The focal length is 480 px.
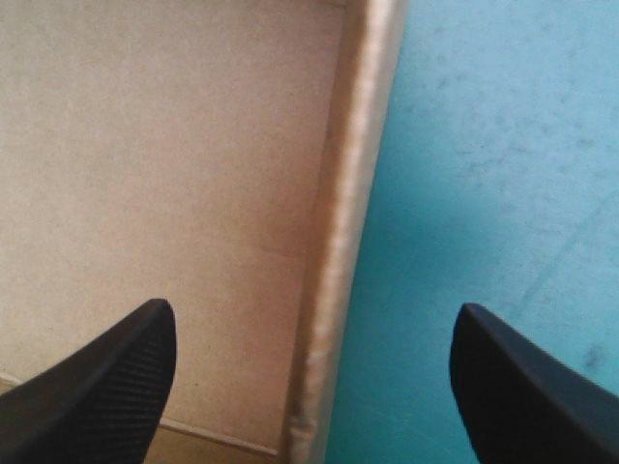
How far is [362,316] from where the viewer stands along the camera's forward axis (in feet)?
0.601

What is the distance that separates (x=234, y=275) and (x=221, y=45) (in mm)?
87

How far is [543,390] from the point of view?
8.1cm

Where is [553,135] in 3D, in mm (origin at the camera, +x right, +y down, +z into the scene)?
(83, -25, 162)

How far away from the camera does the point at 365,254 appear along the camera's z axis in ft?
0.587

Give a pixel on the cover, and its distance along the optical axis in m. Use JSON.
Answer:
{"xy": [346, 174], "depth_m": 0.173}

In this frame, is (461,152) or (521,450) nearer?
(521,450)

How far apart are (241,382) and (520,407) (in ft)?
0.428

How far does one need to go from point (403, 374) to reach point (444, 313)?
0.029m

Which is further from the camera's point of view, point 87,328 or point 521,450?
point 87,328

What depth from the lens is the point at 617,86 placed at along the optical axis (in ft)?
0.514

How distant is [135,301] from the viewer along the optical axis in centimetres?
19.6

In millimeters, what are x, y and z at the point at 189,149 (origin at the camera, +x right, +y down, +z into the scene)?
(-45, -23, 182)

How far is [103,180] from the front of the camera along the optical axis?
7.47 inches

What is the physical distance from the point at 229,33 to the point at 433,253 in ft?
0.357

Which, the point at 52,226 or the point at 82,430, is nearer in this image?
the point at 82,430

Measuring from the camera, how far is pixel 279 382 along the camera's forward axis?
192 mm

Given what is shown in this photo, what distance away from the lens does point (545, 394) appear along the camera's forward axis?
0.080m
